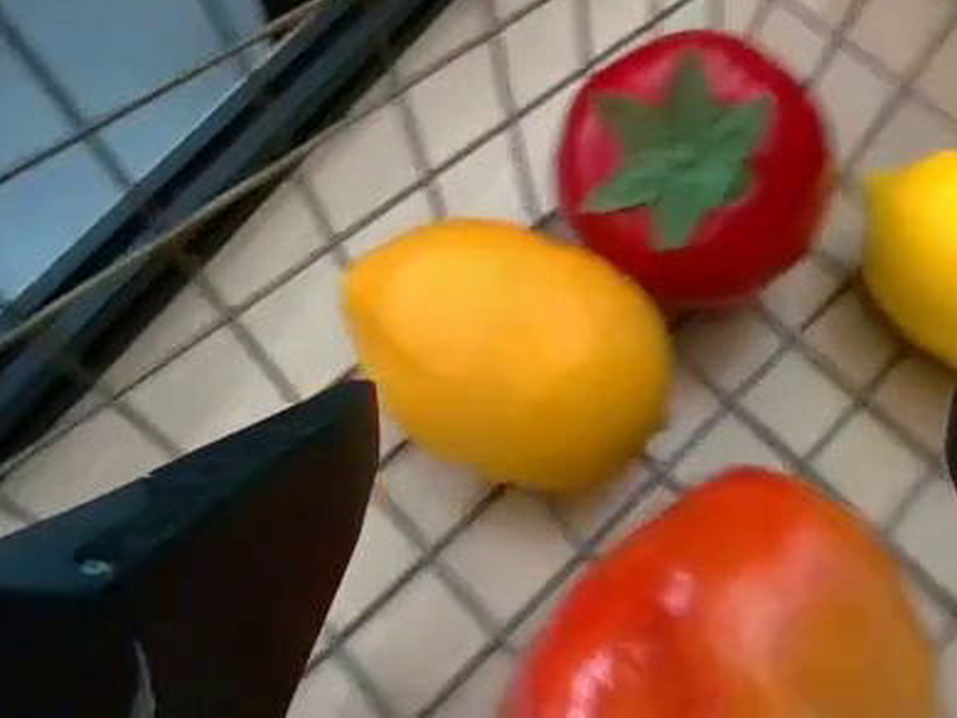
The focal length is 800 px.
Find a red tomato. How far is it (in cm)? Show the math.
Pixel: (690, 165)
Edges: (585, 80), (805, 250)
Apparent span = √((805 - 585)² + (250 - 80)²) = 278 px
Physical span ≈ 6.8 cm
Distance = focal length · physical span / apparent span = 800 · 6.8 / 278 = 19.6 cm
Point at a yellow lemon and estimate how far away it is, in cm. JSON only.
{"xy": [505, 352], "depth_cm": 16.9}
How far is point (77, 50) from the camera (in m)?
0.248
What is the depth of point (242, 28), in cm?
26.0
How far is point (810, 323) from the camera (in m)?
0.236
